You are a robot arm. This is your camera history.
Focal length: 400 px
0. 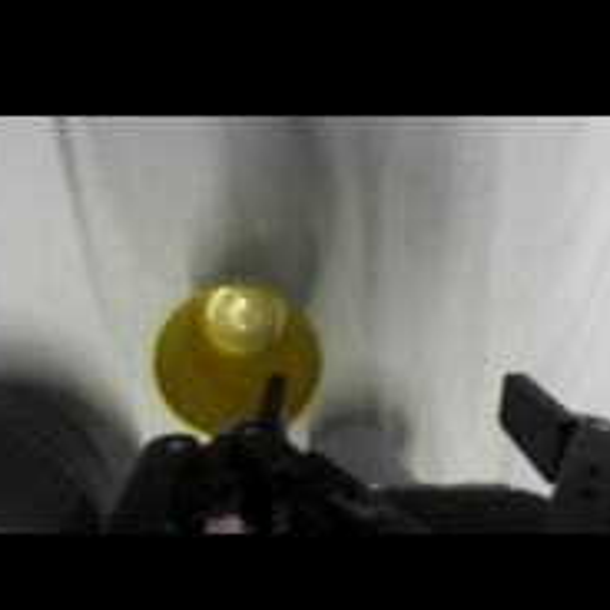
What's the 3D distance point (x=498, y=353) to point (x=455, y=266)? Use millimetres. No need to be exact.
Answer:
Approximately 72 mm
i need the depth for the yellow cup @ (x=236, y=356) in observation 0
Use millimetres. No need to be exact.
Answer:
Approximately 259 mm
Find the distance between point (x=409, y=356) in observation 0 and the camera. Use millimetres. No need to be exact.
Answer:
Approximately 272 mm
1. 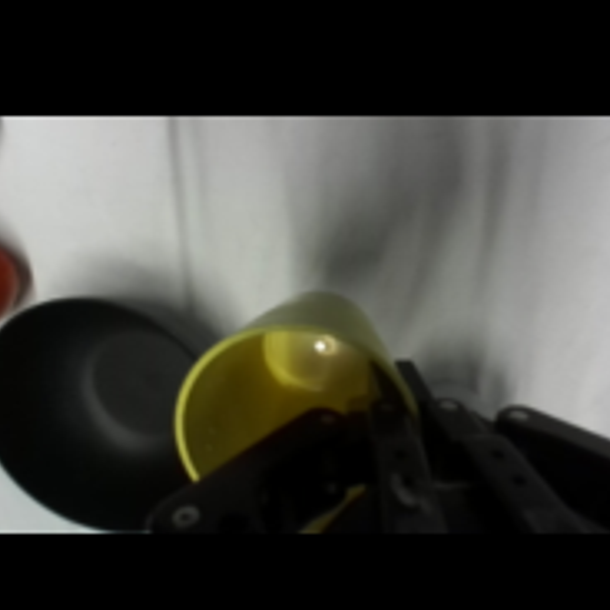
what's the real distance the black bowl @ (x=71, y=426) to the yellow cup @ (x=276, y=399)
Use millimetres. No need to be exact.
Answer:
Approximately 219 mm
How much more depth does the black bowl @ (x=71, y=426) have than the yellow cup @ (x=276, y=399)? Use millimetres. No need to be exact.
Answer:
Approximately 130 mm
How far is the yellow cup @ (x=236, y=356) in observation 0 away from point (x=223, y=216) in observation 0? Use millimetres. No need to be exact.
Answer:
Approximately 87 mm
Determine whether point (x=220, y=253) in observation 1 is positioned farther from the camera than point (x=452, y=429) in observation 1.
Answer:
Yep
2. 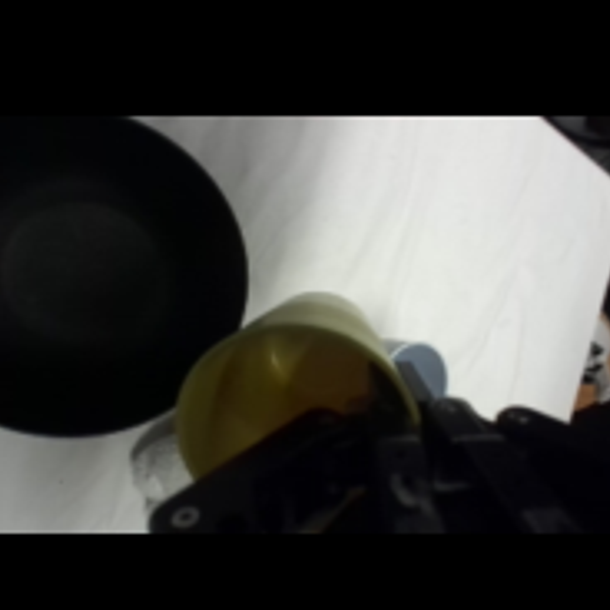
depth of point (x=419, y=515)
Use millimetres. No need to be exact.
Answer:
Approximately 70 mm
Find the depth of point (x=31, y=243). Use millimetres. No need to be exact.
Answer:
Approximately 254 mm
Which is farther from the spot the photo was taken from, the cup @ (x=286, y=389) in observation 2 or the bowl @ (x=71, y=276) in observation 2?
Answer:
The bowl
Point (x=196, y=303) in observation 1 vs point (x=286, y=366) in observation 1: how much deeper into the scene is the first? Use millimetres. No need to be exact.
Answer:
Approximately 106 mm
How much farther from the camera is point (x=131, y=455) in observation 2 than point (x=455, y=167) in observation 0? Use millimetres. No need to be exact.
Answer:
42 mm
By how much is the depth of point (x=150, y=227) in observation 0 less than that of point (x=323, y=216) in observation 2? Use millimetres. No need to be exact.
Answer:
106 mm
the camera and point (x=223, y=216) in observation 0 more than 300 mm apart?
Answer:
Nope
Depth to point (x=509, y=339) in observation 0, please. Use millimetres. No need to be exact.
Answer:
Approximately 274 mm
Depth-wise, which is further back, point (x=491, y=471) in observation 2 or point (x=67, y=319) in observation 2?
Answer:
Point (x=67, y=319) in observation 2
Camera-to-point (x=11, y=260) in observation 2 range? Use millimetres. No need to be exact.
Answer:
Approximately 250 mm
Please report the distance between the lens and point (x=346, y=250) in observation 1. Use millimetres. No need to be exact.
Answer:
Approximately 281 mm
